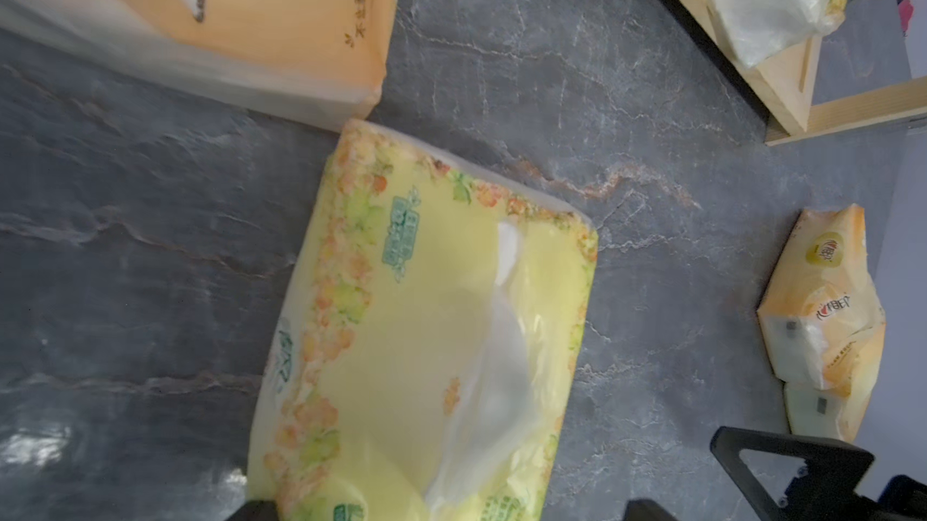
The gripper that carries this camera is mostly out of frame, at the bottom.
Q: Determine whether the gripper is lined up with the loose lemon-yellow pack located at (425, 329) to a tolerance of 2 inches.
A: Yes
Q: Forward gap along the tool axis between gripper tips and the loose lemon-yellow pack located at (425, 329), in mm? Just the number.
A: 24
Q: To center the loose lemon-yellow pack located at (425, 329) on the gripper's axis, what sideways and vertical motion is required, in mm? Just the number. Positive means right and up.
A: (-4, 39)
